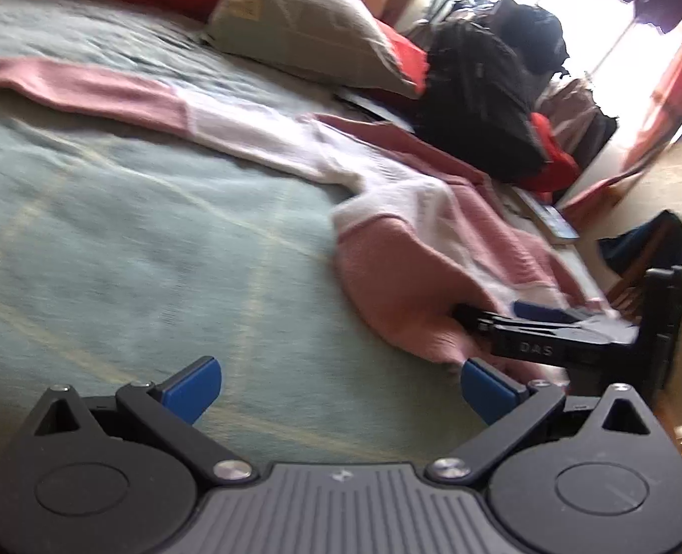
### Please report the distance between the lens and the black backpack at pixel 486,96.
67.4 centimetres

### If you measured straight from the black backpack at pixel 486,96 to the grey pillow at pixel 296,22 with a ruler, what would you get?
41.5 centimetres

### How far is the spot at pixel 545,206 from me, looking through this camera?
100.6 centimetres

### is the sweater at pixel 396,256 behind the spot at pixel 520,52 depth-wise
no

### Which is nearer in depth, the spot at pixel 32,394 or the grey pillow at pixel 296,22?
the spot at pixel 32,394

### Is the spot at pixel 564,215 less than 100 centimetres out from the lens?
no

